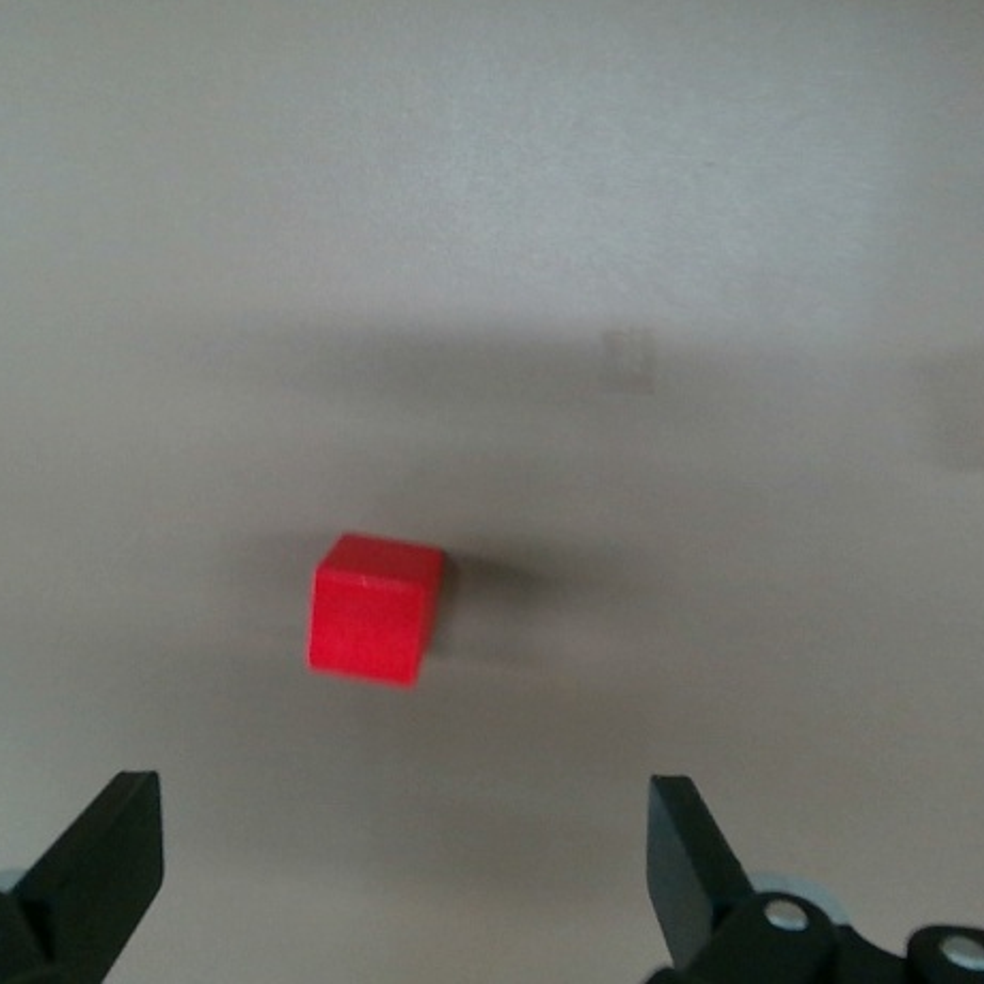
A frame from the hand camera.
> Work out how far the gripper fingertips are from the red block at (378, 609). Use mm. A rough figure will do.
around 190 mm
